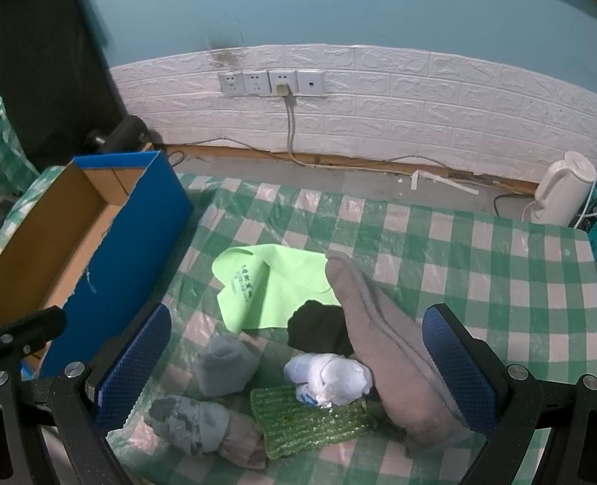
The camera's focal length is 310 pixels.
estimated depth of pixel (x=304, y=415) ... 257 mm.
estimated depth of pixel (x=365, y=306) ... 240 mm.
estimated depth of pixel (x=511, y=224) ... 343 mm.
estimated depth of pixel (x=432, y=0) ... 501 mm.
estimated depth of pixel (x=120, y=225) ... 290 mm.
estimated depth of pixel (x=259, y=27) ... 683 mm.
